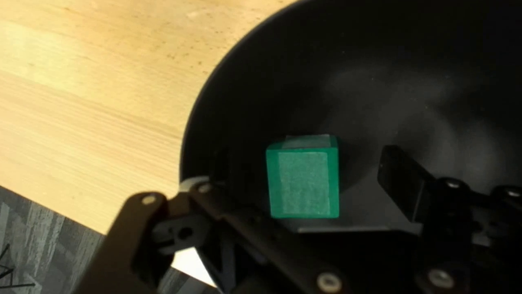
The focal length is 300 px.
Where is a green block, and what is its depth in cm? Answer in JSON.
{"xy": [303, 184], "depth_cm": 16.1}
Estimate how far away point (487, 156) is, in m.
0.15
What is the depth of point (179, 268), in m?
0.26
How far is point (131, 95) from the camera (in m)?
0.22
